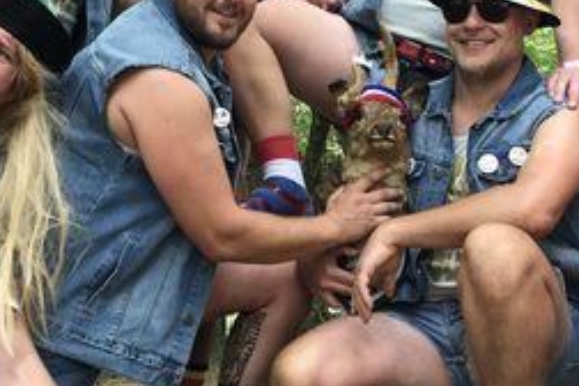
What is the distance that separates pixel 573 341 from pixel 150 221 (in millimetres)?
1430

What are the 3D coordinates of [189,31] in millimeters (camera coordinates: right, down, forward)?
(-308, -500, 3744)

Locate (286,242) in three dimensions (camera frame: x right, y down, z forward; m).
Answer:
(-0.01, 0.15, 3.72)

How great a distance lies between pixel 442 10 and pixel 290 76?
63 cm

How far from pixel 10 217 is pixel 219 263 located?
755 millimetres

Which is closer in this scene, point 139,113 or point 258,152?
point 139,113

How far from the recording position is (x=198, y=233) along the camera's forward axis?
363 cm

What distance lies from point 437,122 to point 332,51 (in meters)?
0.50

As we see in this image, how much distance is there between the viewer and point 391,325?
403cm

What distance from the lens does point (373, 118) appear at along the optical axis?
399 centimetres

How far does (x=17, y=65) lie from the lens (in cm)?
349

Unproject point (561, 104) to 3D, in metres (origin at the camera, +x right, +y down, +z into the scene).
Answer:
(0.88, -0.29, 3.92)

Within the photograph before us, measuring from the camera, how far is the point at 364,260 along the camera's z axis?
12.4ft

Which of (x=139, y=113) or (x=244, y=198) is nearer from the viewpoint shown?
(x=139, y=113)

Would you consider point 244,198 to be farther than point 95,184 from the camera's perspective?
Yes

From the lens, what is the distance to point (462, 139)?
13.4 ft

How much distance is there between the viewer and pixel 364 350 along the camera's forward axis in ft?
12.8

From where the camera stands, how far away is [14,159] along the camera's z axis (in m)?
3.51

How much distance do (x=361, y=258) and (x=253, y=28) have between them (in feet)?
3.08

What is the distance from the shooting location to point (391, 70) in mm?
4378

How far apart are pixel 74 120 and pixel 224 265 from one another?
0.74 m
